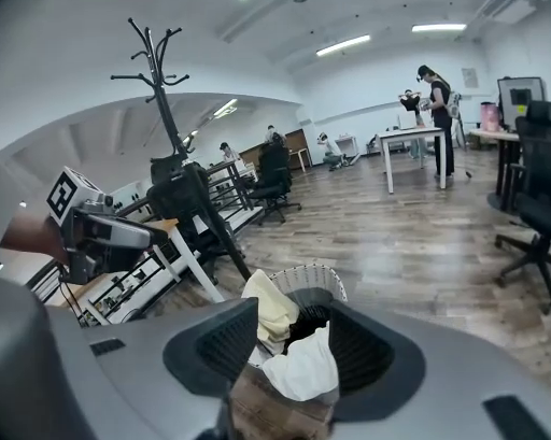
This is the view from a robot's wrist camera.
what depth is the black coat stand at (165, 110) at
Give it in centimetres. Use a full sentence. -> Relative to the camera, the black coat stand at (165, 110) sits at a depth of 56.1 centimetres.
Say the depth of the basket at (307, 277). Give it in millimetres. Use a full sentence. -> The camera is separated from the basket at (307, 277) by 688 millimetres.
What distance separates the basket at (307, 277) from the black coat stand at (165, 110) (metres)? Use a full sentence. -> distance from the basket at (307, 277) to the black coat stand at (165, 110) is roughly 0.953 metres
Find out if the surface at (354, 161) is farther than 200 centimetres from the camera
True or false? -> true
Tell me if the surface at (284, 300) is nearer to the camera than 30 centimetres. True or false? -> false
